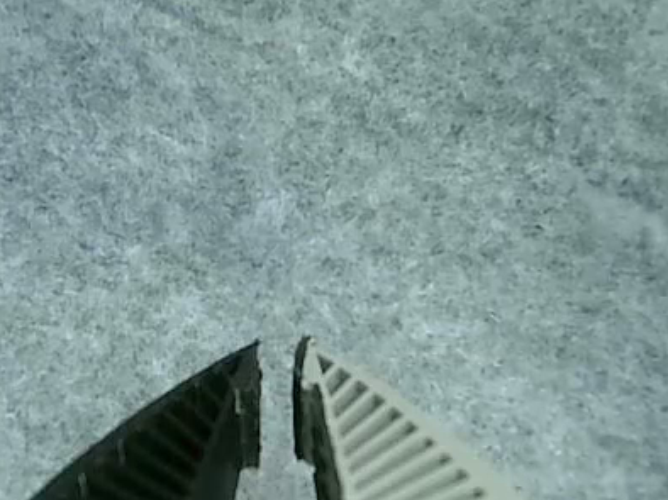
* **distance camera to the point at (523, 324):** 14.8 centimetres
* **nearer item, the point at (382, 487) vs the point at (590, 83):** the point at (382, 487)
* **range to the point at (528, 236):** 14.6 centimetres
